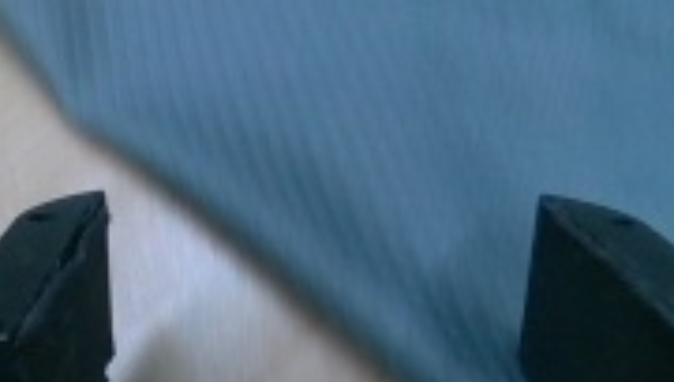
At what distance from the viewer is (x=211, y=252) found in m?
0.120

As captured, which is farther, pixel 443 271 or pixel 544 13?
pixel 544 13

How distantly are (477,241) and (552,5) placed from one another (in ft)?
0.153

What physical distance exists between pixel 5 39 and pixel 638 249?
0.350ft

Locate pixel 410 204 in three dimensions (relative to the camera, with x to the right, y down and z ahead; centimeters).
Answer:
(1.1, 0.2, 12.4)

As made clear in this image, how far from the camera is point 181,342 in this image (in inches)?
4.46

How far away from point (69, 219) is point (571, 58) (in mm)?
89

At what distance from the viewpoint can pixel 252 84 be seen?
0.134 meters

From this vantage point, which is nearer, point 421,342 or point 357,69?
point 421,342

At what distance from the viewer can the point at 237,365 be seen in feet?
0.368

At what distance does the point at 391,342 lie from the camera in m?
0.114

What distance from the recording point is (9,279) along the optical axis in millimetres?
71

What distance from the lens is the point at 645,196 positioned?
0.127 metres

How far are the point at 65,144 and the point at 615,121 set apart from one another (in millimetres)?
87

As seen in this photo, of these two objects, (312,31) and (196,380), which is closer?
(196,380)

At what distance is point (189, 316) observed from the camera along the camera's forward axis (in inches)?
4.53

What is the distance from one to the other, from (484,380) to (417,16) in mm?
63

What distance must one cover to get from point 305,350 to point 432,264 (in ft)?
0.074

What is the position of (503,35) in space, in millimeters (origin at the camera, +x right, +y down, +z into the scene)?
(27, -26, 140)

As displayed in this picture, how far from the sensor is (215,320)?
115mm

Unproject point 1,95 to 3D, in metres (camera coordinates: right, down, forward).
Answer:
(-0.056, -0.016, 0.131)
